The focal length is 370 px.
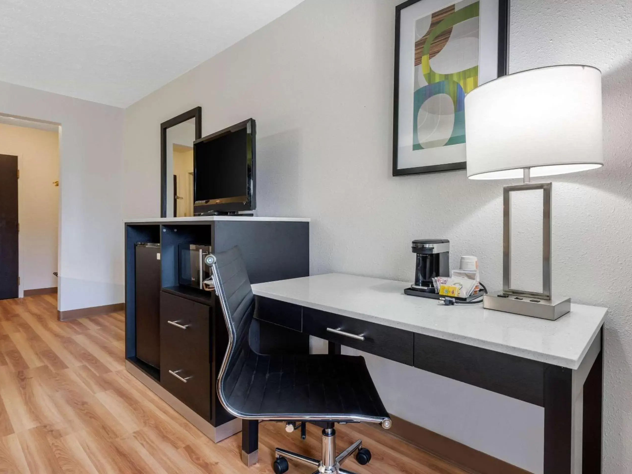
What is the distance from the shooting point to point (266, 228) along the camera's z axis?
1871mm

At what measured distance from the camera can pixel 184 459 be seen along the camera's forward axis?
1588 millimetres

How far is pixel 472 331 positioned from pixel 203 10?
2.38m

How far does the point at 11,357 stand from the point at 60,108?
97.6 inches

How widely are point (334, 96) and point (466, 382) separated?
5.25 feet

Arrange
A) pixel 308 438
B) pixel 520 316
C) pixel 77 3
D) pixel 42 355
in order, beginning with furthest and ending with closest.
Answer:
pixel 42 355 > pixel 77 3 > pixel 308 438 > pixel 520 316

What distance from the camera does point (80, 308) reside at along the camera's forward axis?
400 cm

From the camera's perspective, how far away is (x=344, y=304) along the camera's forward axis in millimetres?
1191

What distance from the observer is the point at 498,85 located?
3.31ft

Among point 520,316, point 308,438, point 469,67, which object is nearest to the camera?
point 520,316

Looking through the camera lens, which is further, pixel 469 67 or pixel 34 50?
pixel 34 50

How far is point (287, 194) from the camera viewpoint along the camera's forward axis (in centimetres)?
229

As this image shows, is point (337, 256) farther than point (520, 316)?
Yes

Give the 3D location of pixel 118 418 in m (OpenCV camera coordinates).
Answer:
(-1.02, 0.94, 1.91)

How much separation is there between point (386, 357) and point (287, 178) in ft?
4.80

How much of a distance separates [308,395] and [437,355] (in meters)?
0.45

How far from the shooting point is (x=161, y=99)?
358 centimetres

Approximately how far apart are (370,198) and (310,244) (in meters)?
0.49

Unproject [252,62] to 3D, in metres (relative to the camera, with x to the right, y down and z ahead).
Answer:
(-0.44, -1.21, 2.54)

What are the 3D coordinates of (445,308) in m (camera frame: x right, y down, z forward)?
(0.41, 0.23, 1.14)

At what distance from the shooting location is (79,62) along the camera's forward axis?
3.03m

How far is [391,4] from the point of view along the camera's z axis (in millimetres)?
1733

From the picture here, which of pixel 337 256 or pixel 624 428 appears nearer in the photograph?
pixel 624 428
